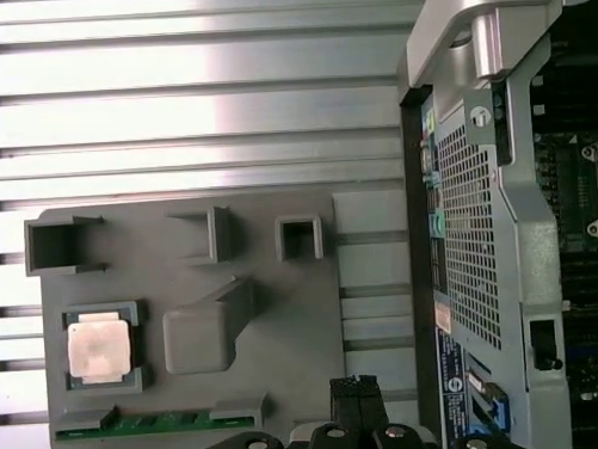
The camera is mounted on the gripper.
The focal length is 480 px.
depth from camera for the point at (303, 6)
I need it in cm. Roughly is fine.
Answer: Approx. 36 cm.
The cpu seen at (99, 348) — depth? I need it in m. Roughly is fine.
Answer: Approx. 0.34 m.
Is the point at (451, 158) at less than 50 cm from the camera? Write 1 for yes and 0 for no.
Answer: 1
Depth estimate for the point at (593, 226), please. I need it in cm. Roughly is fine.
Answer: Approx. 33 cm.
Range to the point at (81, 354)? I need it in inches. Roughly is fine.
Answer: Approx. 13 in.
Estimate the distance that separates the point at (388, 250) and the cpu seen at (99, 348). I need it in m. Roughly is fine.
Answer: Approx. 0.22 m.
